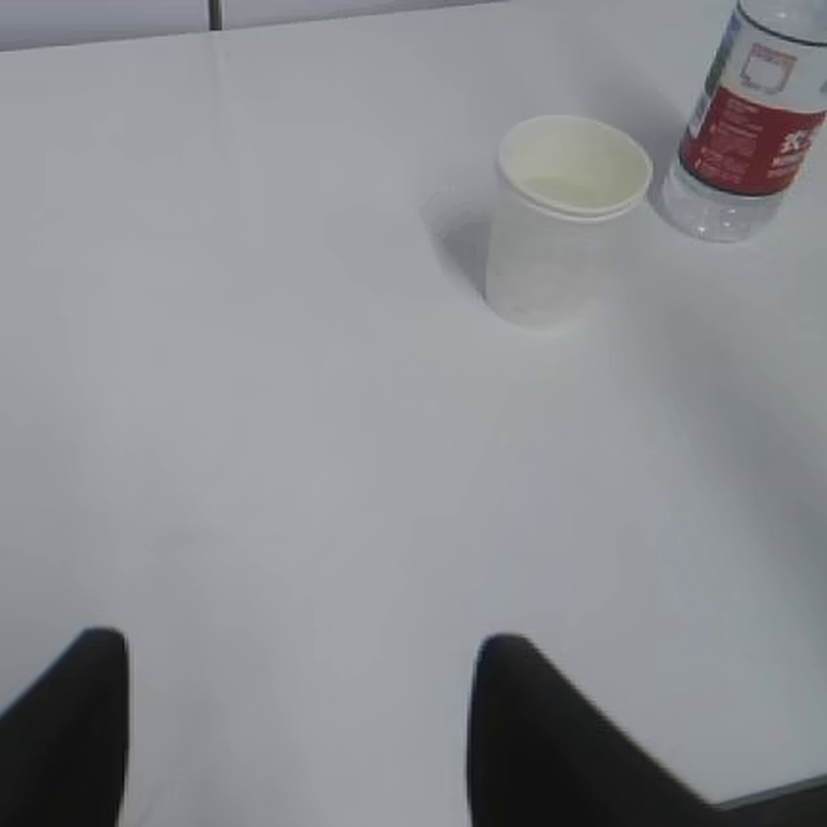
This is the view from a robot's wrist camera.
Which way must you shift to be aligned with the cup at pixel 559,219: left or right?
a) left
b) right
b

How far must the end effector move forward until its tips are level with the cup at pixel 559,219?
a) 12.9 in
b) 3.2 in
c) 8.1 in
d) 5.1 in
a

